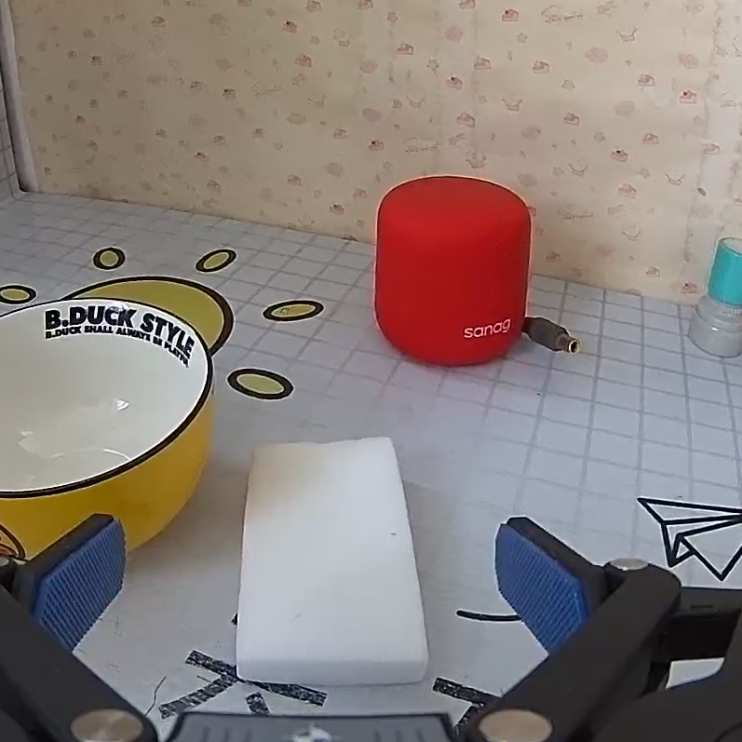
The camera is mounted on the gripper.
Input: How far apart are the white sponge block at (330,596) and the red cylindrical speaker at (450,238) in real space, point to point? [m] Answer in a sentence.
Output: The distance of the white sponge block at (330,596) from the red cylindrical speaker at (450,238) is about 0.171 metres.
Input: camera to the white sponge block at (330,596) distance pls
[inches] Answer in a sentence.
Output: The distance from the camera to the white sponge block at (330,596) is 8.5 inches.
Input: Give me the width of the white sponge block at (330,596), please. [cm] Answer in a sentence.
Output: The white sponge block at (330,596) is approximately 5.8 centimetres in width.
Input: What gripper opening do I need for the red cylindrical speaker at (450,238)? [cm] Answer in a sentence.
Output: The breadth of the red cylindrical speaker at (450,238) is about 7.6 centimetres.
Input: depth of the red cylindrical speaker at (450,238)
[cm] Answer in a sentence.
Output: The red cylindrical speaker at (450,238) is at a depth of 30.9 centimetres.
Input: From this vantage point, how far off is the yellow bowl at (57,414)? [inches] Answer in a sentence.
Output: The yellow bowl at (57,414) has a depth from the camera of 10.8 inches.
